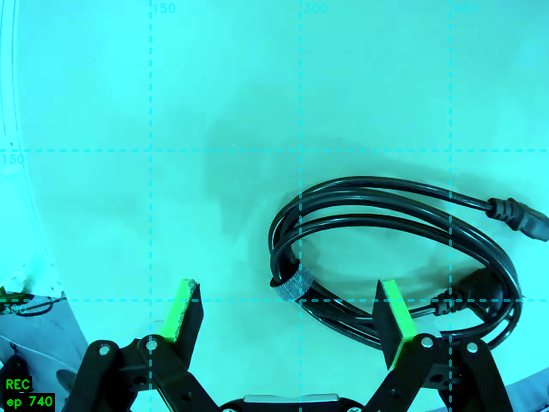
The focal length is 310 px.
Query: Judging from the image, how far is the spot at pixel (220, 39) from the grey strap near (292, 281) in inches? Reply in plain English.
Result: A straight line from the spot at pixel (220, 39) to the grey strap near (292, 281) would be 5.1 inches long.
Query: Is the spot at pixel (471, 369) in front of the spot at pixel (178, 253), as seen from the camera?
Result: Yes.
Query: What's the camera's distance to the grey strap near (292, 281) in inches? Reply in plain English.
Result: The grey strap near (292, 281) sits 6.3 inches from the camera.
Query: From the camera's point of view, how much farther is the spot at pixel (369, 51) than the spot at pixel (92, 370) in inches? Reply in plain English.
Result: Along the optical axis, the spot at pixel (369, 51) is offset behind the spot at pixel (92, 370) by 2.5 inches.
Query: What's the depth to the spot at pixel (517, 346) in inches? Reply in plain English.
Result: Measured from the camera, the spot at pixel (517, 346) is 8.2 inches away.
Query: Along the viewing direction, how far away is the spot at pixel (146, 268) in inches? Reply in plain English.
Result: The spot at pixel (146, 268) lies at roughly 7.3 inches from the camera.
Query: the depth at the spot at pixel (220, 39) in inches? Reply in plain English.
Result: The depth of the spot at pixel (220, 39) is 5.5 inches.
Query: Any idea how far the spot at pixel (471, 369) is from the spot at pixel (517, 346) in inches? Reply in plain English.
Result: The straight-line distance between the spot at pixel (471, 369) and the spot at pixel (517, 346) is 8.9 inches.
